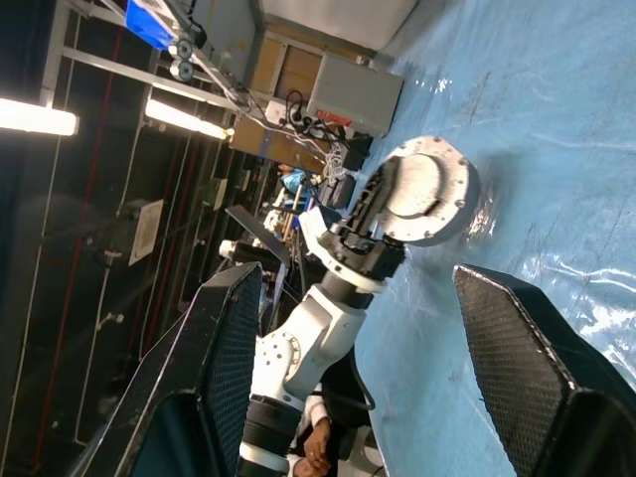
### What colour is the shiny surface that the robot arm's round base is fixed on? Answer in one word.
Blue

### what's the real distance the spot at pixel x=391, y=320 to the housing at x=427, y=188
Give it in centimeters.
Somewhere around 20.7 cm.

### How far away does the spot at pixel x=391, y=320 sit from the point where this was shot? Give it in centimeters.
It's 47.6 cm away.

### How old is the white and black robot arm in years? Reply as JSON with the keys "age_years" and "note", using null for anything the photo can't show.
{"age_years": null, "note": "The arm's age can't be told from the photo."}

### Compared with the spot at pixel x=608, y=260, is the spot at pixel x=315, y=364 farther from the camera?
yes

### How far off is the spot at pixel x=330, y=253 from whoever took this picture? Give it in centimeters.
Maybe 36.8 cm.

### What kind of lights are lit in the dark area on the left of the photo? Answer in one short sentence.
They are long, bright white tube-style lights.

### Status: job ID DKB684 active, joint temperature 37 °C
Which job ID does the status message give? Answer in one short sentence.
The job ID is DKB684.

